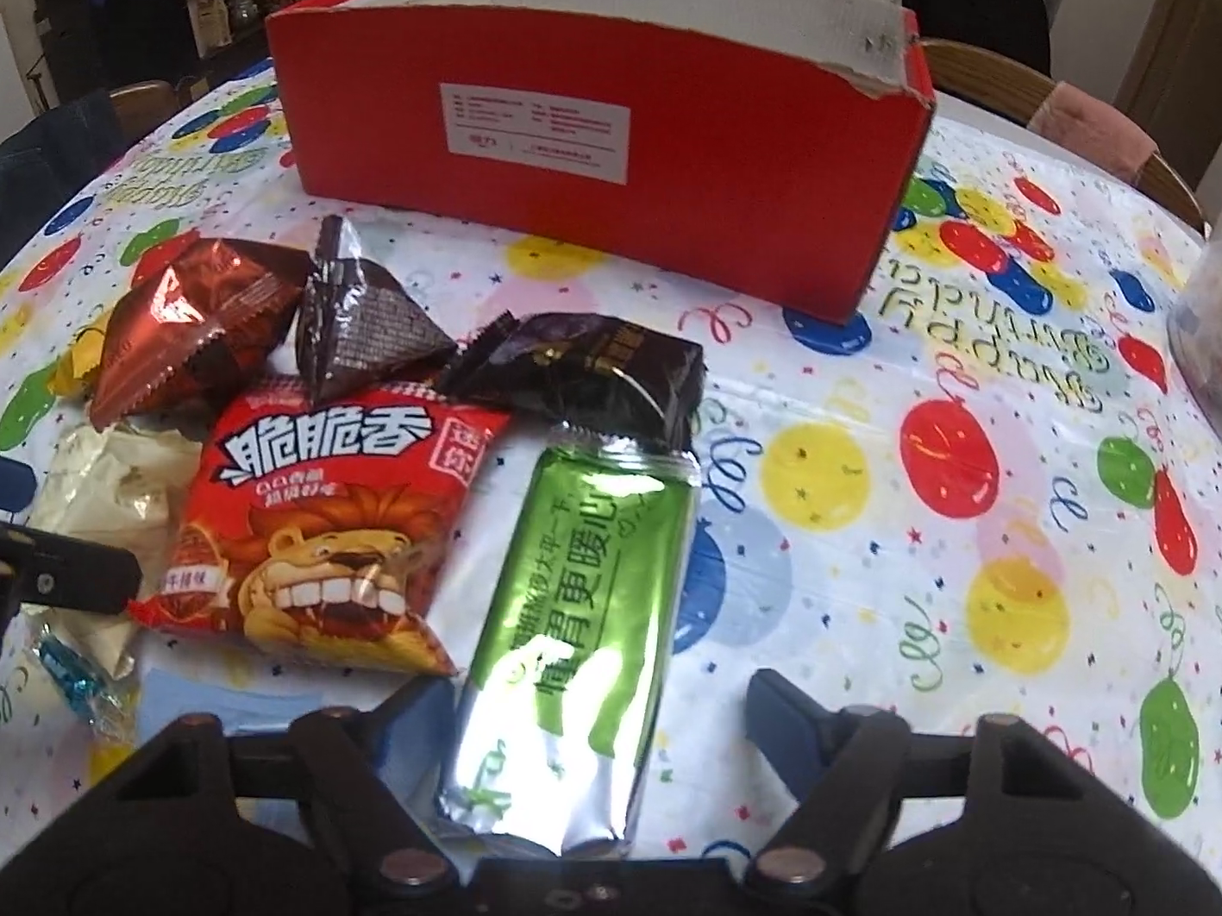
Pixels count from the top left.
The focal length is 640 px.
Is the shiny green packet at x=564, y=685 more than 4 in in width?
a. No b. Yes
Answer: a. No
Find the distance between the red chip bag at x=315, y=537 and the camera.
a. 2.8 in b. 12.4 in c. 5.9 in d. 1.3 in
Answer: c. 5.9 in
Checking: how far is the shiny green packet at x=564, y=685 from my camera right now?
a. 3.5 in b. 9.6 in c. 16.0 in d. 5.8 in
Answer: d. 5.8 in
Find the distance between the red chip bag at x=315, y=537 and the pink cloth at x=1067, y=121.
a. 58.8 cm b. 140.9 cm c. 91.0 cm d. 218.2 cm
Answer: c. 91.0 cm
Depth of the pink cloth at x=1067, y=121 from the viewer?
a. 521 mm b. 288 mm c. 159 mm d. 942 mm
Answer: a. 521 mm
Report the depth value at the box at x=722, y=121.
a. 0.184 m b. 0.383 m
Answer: a. 0.184 m
